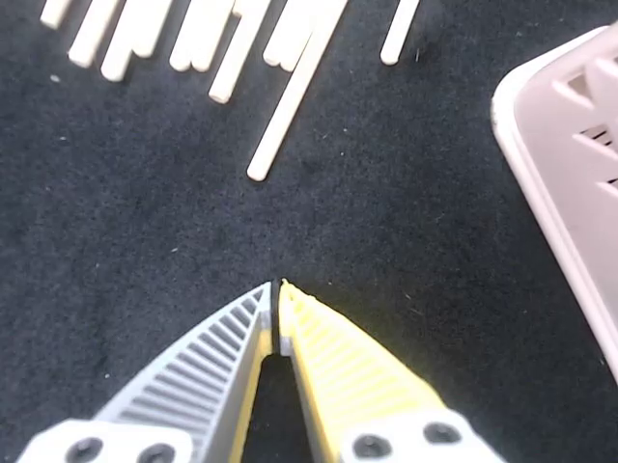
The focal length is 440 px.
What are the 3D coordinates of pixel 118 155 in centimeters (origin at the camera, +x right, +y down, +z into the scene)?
(-6.1, -2.4, 15.0)

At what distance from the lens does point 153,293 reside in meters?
0.148

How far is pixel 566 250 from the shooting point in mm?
162

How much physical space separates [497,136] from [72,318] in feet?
0.536

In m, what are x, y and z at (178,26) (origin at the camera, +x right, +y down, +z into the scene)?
(-0.043, -0.071, 0.157)

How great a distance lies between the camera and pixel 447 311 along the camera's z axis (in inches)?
6.25

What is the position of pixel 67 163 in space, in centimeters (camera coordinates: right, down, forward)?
(-7.8, -2.1, 14.8)

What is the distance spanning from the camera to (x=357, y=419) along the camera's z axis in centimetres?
8.1

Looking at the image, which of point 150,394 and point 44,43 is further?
point 44,43

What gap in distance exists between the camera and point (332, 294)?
0.155 metres

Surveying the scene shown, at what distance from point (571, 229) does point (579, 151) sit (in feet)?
0.109

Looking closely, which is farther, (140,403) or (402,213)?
(402,213)

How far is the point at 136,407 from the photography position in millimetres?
83

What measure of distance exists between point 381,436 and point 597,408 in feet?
0.465

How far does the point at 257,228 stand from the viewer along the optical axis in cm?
15.2

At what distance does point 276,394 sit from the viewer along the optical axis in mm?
149

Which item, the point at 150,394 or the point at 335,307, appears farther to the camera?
the point at 335,307

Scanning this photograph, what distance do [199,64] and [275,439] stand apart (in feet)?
0.435

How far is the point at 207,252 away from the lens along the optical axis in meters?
0.151

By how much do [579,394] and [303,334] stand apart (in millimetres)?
122

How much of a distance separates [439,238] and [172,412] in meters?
0.112
